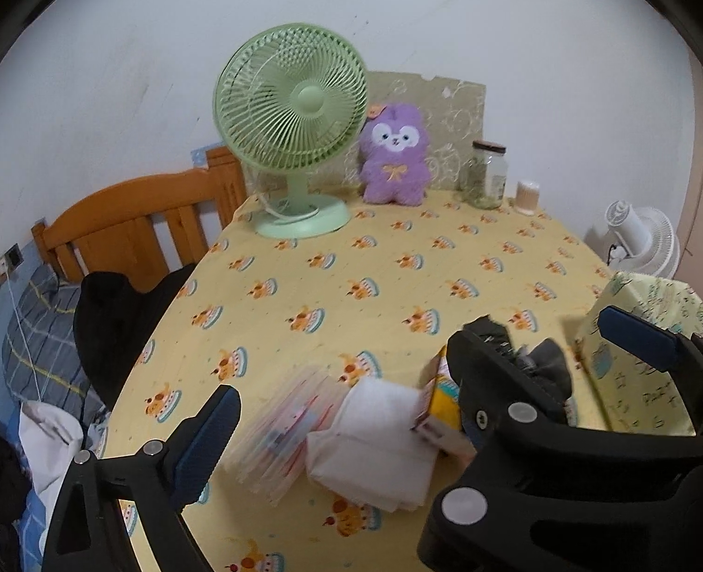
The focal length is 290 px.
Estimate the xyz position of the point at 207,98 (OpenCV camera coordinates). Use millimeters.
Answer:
(-320, -430, 484)

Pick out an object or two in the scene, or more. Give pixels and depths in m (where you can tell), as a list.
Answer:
- folded white cloth (375, 439): 0.158 m
- clear pouch (286, 430)

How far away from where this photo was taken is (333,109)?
0.321 m

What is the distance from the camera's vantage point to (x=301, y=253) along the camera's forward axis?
39.8cm

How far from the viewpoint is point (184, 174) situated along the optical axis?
562 millimetres

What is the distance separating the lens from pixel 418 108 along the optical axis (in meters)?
0.530

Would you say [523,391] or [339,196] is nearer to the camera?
[523,391]

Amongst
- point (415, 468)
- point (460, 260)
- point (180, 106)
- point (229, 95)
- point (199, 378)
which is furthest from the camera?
point (180, 106)

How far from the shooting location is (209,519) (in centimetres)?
12.3

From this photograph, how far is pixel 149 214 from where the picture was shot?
60.9 centimetres

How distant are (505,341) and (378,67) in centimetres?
58.4

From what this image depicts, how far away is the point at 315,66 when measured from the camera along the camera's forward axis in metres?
0.278

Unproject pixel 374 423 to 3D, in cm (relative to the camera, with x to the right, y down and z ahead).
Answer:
(1.5, 8.7, 16.7)

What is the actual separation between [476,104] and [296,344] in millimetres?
632

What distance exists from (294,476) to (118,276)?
0.704 m

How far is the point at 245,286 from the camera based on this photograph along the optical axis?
33.8 centimetres

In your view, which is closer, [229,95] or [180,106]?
[229,95]

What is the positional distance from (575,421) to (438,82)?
2.116 ft
